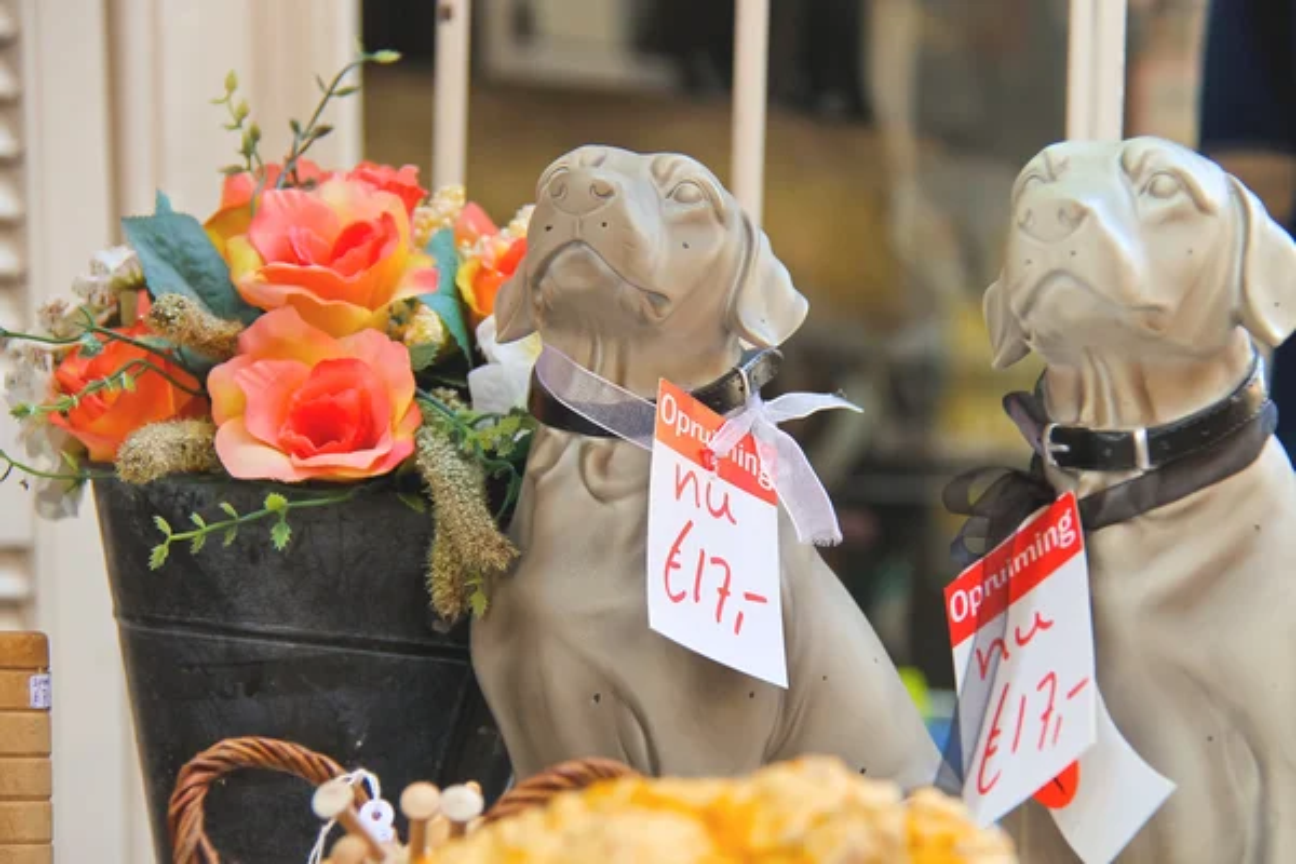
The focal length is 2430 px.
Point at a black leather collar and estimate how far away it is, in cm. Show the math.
Pixel: (1137, 441)
Edges: (1031, 443), (1266, 405)
Apparent size = √((1266 - 1031)² + (443 - 405)²) = 238 px
True size ≈ 10.5 cm
Distance = focal length · true size / apparent size = 2430 · 10.5 / 238 = 107.2 cm
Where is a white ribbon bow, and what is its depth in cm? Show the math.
Pixel: (731, 433)
Edges: (536, 368), (830, 502)
Apparent size = √((830 - 536)² + (502 - 368)²) = 323 px
True size ≈ 15.3 cm
Distance = focal length · true size / apparent size = 2430 · 15.3 / 323 = 115.1 cm
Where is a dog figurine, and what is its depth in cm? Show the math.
Pixel: (588, 502)
Edges: (601, 147), (705, 774)
Apparent size = √((705 - 601)² + (774 - 147)²) = 636 px
True size ≈ 29.5 cm
Distance = focal length · true size / apparent size = 2430 · 29.5 / 636 = 112.7 cm
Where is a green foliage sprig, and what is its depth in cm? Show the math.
Pixel: (238, 519)
Edges: (154, 547), (359, 489)
Apparent size = √((359 - 154)² + (547 - 489)²) = 213 px
True size ≈ 10.1 cm
Distance = focal length · true size / apparent size = 2430 · 10.1 / 213 = 115.2 cm
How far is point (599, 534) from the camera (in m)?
1.124
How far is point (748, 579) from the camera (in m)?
1.115
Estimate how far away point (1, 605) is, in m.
1.473
